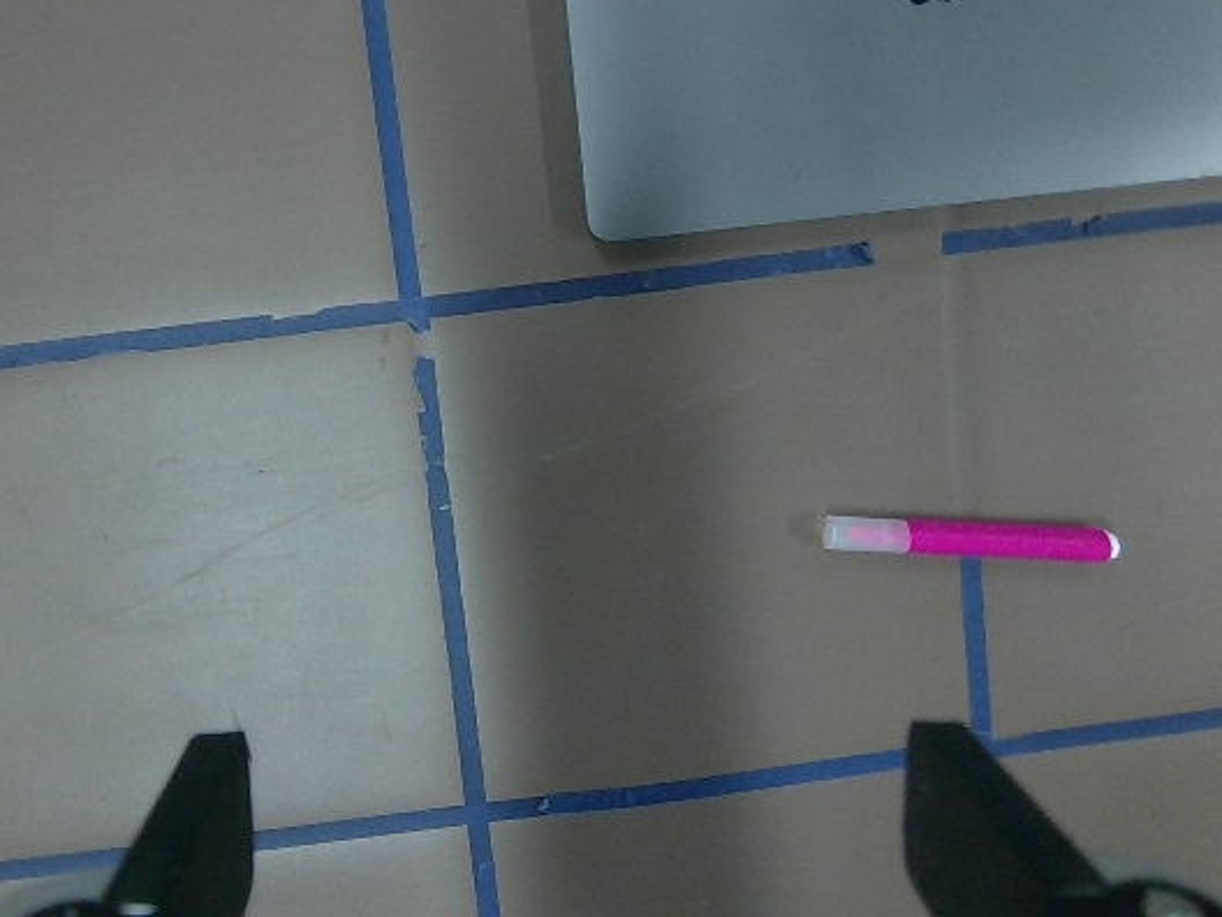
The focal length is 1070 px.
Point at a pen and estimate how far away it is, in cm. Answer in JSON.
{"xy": [966, 543], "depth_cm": 48.2}
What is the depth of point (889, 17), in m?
0.456
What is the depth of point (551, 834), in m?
0.506
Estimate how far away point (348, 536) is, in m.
0.487
